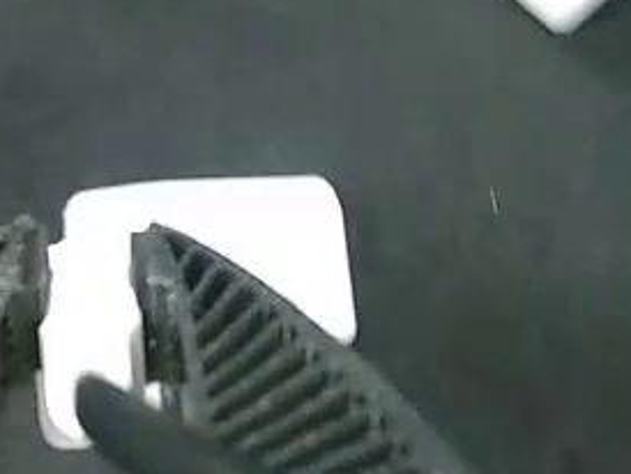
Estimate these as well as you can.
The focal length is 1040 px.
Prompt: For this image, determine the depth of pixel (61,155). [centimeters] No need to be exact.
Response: 20 cm

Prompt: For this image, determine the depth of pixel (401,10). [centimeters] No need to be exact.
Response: 22 cm

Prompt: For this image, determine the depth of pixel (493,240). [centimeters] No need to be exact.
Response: 22 cm

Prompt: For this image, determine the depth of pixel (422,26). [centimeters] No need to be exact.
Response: 22 cm

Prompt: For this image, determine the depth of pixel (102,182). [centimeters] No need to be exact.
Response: 20 cm

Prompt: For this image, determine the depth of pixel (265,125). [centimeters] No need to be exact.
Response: 21 cm

